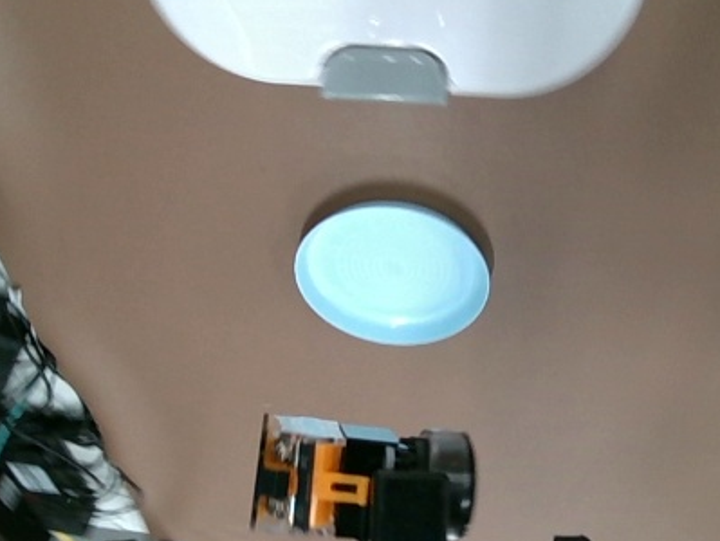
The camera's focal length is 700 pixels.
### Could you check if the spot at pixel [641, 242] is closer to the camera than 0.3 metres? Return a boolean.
false

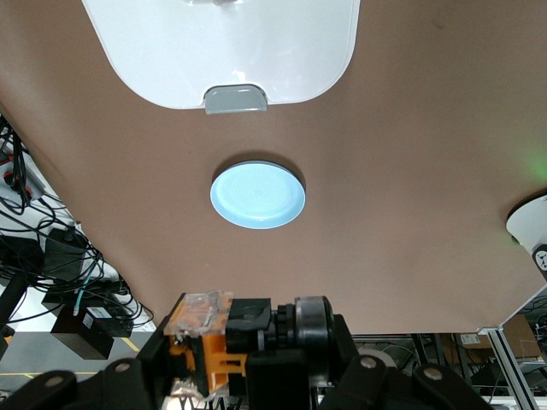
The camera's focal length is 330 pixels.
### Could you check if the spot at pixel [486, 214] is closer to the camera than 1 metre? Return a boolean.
true

